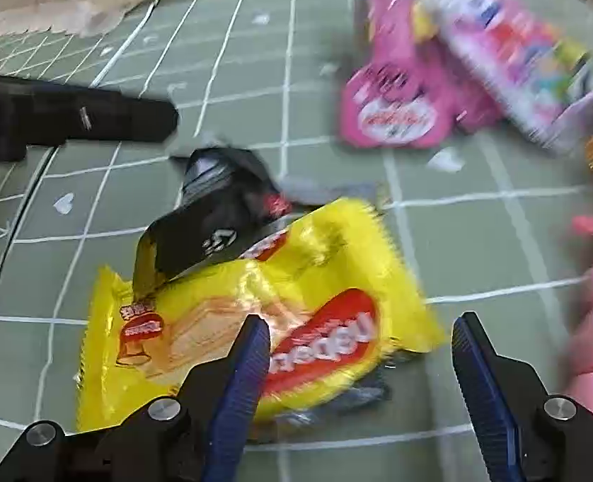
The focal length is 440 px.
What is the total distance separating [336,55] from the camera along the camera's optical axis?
0.877 feet

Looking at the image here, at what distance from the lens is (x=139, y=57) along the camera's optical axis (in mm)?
309

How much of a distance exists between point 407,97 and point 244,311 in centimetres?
12.5

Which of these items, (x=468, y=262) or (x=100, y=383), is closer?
(x=100, y=383)

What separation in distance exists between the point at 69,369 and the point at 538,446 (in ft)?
0.53

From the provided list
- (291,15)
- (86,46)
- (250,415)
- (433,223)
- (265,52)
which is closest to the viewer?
(250,415)

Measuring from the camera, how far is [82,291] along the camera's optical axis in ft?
0.58

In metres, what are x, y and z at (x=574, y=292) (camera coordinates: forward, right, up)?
(0.142, 0.104, -0.021)

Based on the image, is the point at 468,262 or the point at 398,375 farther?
the point at 468,262

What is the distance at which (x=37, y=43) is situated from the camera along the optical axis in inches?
15.57

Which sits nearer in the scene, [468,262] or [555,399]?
[555,399]

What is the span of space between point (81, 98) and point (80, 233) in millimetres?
91

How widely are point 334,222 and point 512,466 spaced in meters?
0.11

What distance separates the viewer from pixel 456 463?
0.12 meters

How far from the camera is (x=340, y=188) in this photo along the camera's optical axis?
0.19 metres

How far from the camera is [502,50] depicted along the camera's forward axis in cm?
19.0

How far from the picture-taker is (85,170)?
0.751ft

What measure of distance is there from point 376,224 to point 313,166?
0.194 ft

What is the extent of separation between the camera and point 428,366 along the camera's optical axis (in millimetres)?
137

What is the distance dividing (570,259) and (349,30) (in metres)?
0.23

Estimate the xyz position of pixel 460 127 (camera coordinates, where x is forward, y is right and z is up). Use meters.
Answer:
(0.207, 0.083, 0.058)

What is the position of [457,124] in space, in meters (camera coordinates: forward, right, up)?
(0.208, 0.082, 0.059)

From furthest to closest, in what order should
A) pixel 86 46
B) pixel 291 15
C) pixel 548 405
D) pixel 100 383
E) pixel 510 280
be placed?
pixel 86 46, pixel 291 15, pixel 510 280, pixel 100 383, pixel 548 405
